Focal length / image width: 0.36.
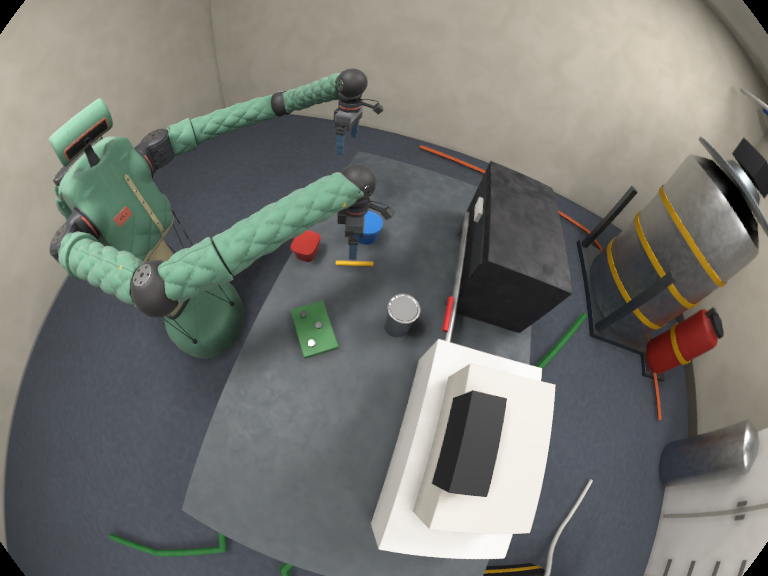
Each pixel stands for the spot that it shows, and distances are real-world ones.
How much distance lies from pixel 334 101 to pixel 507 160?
2.134 m

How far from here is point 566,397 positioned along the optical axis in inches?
62.84

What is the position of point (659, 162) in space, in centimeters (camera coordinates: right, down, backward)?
(319.6, -145.6, -182.4)

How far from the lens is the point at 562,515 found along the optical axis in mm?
1148

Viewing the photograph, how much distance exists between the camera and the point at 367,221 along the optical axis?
0.903m

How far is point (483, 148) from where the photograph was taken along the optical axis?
107.97 inches

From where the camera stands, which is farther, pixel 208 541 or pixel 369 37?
pixel 369 37

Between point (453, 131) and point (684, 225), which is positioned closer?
point (684, 225)

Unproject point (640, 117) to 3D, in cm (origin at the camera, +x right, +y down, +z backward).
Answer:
(267.5, -177.8, -159.2)

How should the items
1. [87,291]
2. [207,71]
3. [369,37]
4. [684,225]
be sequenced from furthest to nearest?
[207,71] → [369,37] → [87,291] → [684,225]

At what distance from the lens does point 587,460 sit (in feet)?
4.444

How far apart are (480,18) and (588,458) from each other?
12.235 ft

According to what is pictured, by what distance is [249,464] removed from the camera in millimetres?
555

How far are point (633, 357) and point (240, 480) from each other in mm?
3046

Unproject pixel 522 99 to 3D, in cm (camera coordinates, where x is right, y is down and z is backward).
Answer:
(139.5, -189.9, -209.7)

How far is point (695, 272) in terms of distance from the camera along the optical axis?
1.043 meters

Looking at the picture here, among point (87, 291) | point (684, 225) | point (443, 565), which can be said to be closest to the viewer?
point (443, 565)

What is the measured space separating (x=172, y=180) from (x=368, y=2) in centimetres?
267.0

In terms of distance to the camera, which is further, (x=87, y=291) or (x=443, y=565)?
(x=87, y=291)

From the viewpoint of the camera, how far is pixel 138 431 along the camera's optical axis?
109.9cm

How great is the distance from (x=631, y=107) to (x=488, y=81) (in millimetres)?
1586

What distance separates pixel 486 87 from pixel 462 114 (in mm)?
421

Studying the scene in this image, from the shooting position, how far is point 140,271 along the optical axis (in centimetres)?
38.7
